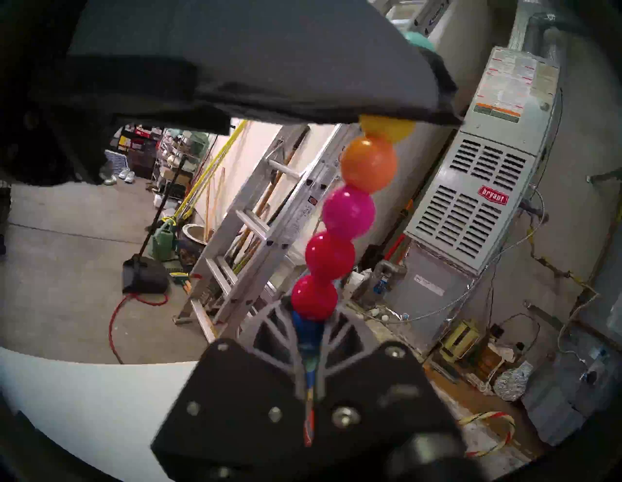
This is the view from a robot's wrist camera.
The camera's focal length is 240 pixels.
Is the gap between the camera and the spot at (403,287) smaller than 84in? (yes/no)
yes
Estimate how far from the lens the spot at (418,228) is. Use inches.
It's 39.9in away.
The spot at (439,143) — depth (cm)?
Somewhere near 145.6cm.
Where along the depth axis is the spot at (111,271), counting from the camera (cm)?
Its depth is about 144.1cm.
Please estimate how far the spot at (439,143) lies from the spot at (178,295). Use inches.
Best guess: 79.9in.
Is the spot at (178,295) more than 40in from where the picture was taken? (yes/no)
yes
